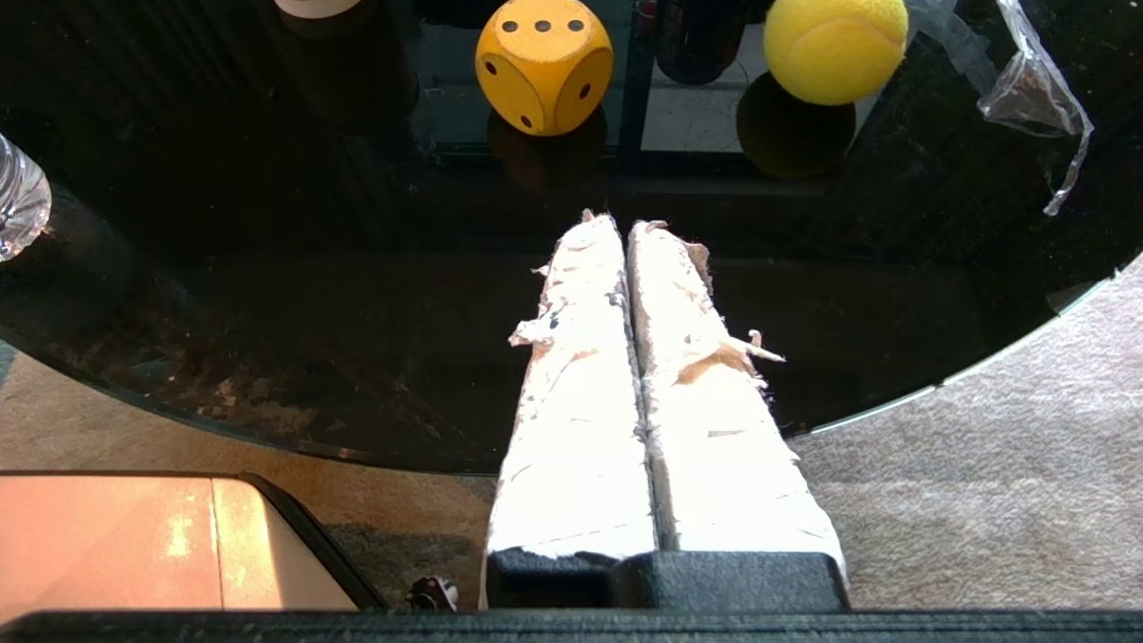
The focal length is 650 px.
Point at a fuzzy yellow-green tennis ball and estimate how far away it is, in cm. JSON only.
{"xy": [836, 16], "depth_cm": 29.7}
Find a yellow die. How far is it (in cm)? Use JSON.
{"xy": [544, 55], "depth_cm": 29.0}
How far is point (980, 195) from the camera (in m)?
0.32
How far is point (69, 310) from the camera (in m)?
0.29
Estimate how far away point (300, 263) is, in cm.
30.1
